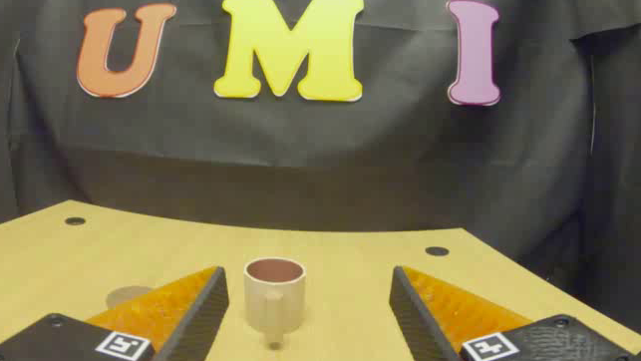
The depth of the surface at (358, 345) is 13.9 in.
In this image, the depth of the surface at (93, 300) is roughly 13.7 in.
Measured from the camera, the surface at (230, 68) is 26.6 in away.
Measured from the camera, the surface at (291, 289) is 13.7 in away.
